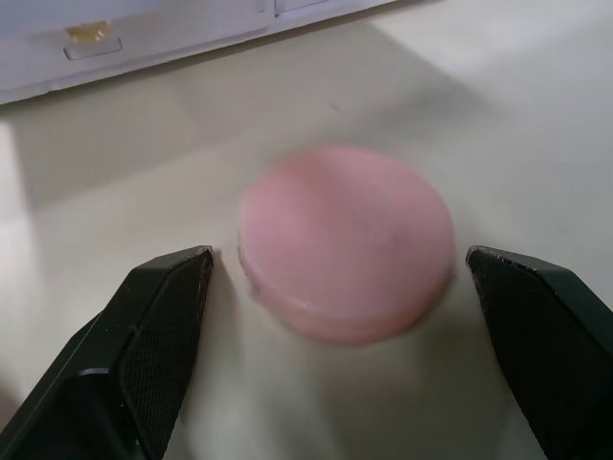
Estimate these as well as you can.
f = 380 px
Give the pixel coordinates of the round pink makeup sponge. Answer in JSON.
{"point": [347, 242]}
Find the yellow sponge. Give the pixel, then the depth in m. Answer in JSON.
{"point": null, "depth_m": null}
